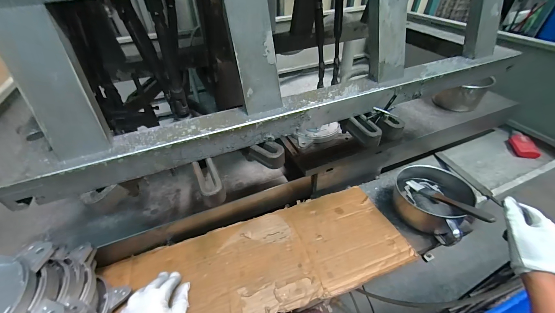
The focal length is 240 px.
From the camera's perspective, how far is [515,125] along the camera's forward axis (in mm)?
842

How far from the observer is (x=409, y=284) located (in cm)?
117.4

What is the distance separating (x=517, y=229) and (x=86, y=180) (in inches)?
24.93

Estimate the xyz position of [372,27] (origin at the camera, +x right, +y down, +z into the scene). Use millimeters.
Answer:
(153, -208, 387)

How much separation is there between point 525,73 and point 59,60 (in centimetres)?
133.8

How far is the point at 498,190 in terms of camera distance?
61.6 cm

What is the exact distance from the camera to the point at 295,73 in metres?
1.31

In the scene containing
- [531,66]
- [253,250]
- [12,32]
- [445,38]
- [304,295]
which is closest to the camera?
[12,32]

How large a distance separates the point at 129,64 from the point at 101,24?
86 mm

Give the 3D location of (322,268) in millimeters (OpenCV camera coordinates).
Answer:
(86, 213, 458)

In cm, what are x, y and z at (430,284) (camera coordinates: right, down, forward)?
(74.5, 62.4, 117.0)

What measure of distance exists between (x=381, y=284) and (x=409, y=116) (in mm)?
865

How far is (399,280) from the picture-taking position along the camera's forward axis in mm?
1186

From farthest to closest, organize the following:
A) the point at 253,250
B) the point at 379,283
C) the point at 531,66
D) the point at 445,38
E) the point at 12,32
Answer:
the point at 379,283 > the point at 531,66 > the point at 445,38 > the point at 253,250 > the point at 12,32

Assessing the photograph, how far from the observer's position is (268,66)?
336 millimetres

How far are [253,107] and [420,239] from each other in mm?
443

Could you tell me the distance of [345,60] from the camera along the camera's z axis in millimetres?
1165

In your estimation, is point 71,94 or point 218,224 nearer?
point 71,94

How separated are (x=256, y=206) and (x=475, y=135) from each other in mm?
776

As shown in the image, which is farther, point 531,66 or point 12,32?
point 531,66

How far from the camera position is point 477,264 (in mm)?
1200

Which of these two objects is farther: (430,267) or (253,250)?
(430,267)

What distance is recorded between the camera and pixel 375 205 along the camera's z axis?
57.3 centimetres
